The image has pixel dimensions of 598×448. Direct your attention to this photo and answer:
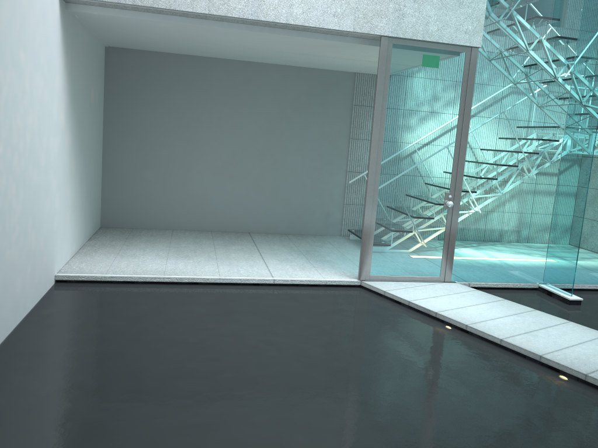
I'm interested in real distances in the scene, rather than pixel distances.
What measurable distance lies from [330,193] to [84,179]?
9.27 ft

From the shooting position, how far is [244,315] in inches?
140

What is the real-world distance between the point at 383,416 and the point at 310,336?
3.12 feet

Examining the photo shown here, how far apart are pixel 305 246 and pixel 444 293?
1.84 meters

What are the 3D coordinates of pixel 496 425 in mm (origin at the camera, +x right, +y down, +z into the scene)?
(907, 1011, 2382)

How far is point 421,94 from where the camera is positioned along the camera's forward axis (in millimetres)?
4338

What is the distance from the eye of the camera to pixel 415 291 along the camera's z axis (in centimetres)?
426

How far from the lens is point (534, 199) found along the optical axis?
15.4ft

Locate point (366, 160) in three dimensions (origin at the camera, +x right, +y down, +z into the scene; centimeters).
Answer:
(83, -57, 639)

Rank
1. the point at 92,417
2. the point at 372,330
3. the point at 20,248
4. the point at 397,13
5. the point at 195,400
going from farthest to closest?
1. the point at 397,13
2. the point at 372,330
3. the point at 20,248
4. the point at 195,400
5. the point at 92,417

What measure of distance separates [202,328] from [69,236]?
1784 mm

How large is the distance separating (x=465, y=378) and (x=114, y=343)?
6.49 ft

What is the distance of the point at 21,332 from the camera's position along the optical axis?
301 centimetres

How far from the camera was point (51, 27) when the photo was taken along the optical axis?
11.6ft

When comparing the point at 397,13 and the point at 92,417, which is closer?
the point at 92,417

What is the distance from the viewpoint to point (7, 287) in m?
2.90

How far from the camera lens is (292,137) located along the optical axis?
6173 millimetres

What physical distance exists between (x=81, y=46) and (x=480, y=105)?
3481mm

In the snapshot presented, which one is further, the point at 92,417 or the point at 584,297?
the point at 584,297

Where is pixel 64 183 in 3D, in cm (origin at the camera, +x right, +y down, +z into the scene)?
(-186, -18, 411)

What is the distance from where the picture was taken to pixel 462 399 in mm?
2602

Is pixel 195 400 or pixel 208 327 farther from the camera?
pixel 208 327

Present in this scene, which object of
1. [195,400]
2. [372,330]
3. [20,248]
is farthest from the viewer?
[372,330]
